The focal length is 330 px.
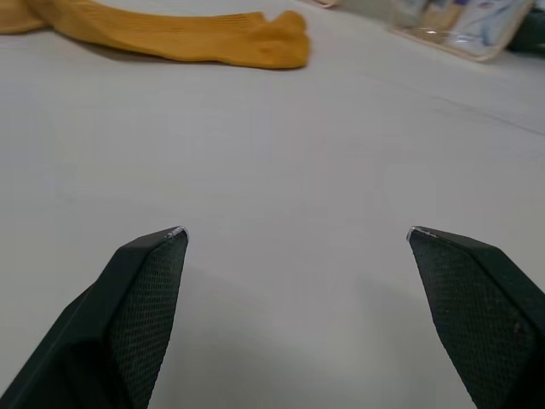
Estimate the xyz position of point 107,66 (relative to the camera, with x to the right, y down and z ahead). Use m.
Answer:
(-0.105, -0.088, 0.211)

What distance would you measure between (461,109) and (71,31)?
289 mm

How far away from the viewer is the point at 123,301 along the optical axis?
0.200 feet

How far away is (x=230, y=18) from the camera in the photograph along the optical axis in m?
0.292

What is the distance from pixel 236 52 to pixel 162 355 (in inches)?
9.00

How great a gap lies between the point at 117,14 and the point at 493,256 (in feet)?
0.935

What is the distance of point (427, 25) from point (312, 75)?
0.185m

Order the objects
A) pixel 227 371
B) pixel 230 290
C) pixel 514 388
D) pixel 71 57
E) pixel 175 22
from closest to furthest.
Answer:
pixel 514 388 → pixel 227 371 → pixel 230 290 → pixel 71 57 → pixel 175 22

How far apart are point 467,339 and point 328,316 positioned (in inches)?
1.83

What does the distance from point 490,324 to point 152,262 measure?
72 mm

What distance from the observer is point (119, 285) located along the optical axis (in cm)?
6.4

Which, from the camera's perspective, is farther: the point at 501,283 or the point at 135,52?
the point at 135,52

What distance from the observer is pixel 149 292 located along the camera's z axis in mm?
72

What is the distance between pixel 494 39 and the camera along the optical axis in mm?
326

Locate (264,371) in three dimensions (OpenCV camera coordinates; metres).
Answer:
(-0.002, 0.048, 0.094)

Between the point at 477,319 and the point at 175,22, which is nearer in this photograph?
the point at 477,319

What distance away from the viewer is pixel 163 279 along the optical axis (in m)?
0.080

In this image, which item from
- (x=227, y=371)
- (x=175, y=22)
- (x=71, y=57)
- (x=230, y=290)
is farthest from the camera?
(x=175, y=22)

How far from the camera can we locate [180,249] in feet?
0.303

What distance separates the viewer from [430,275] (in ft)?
0.295

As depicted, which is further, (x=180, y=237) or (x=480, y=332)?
(x=180, y=237)

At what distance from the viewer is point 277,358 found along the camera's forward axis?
3.90 inches

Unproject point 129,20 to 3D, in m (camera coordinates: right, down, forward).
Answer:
(-0.107, -0.139, 0.246)
